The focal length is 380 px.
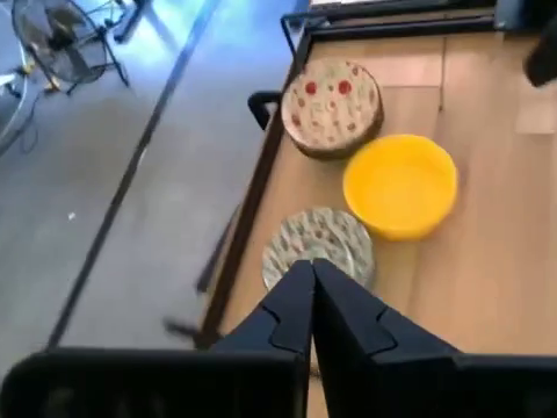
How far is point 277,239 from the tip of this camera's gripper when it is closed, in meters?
0.32

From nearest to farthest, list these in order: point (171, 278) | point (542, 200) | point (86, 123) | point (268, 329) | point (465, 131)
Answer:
point (268, 329)
point (542, 200)
point (465, 131)
point (171, 278)
point (86, 123)

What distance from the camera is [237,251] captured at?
54.5 centimetres

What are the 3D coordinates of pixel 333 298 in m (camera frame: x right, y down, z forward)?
(0.011, 0.019, 0.078)

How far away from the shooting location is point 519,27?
544mm

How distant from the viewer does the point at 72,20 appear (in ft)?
7.30

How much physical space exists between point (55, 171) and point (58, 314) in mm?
941

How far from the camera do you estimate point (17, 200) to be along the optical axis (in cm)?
223.6

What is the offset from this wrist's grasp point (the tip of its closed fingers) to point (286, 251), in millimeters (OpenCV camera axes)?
(-1, 28, 319)

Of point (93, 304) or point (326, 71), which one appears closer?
point (326, 71)

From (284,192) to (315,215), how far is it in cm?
16.2

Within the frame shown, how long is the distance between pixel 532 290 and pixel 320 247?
237 millimetres

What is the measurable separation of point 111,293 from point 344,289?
1814 mm

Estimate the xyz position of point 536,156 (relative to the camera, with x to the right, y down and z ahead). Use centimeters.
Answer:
(32.7, -6.7, 47.6)

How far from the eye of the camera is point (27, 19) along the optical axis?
7.438 feet

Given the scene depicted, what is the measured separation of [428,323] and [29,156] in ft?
8.89

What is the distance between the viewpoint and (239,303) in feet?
1.70

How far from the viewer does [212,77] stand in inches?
84.22

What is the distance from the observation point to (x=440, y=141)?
53.2 cm

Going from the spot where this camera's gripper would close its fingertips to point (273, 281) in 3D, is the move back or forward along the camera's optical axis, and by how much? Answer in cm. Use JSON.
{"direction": "forward", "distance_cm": 30.3}

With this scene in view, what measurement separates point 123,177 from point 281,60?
104.8 cm

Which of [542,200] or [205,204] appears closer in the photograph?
[542,200]

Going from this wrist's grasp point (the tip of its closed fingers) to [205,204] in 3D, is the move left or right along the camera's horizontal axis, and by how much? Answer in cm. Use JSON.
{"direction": "left", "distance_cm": 34.4}

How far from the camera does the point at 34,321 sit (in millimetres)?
1761

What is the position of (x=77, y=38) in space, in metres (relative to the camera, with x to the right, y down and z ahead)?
(-1.233, -1.041, 2.282)

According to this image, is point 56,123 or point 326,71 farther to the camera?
point 56,123

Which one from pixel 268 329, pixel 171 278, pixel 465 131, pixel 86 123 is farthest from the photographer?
pixel 86 123
